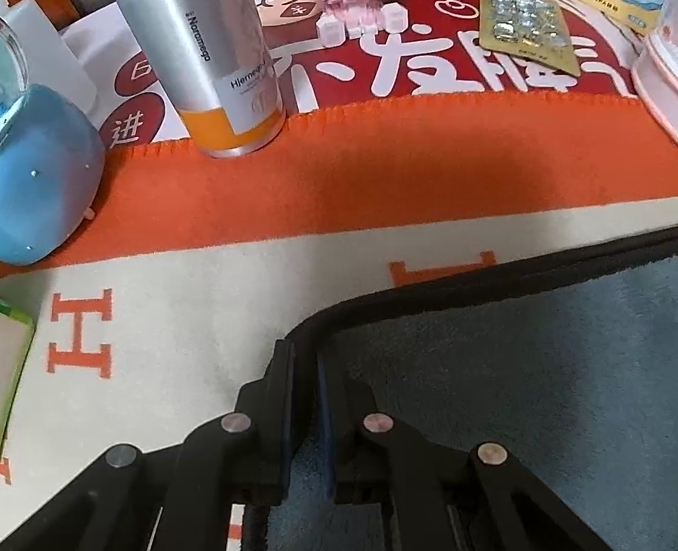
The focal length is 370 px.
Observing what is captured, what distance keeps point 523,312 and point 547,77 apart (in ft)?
0.523

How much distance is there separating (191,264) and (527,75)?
219 millimetres

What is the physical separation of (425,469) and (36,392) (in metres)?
0.188

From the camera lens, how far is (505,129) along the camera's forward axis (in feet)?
0.544

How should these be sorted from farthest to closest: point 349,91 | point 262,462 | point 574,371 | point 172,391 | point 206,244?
point 349,91 > point 206,244 > point 172,391 > point 574,371 > point 262,462

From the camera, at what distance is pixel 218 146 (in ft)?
0.535

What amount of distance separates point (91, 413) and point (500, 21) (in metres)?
0.335

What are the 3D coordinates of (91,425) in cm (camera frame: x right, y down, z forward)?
(-11.0, 7.1, 13.0)

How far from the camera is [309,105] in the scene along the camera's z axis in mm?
181

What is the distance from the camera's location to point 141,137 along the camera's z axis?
18.8 centimetres

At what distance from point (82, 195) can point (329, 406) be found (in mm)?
165

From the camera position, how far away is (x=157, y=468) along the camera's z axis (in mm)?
65

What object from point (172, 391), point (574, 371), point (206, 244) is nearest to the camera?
point (574, 371)

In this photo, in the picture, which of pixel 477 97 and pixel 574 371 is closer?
pixel 574 371

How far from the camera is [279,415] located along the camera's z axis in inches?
3.26

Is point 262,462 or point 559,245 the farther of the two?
point 559,245

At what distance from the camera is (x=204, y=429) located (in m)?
0.072

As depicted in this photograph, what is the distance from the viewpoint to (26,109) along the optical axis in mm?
114

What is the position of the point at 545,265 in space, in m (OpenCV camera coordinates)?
(0.084, -0.003, 0.132)

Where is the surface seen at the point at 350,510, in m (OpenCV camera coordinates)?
(0.006, 0.078, 0.105)

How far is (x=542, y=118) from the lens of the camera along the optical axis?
0.167 metres

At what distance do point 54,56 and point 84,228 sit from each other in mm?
127

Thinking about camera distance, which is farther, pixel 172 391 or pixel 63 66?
pixel 63 66
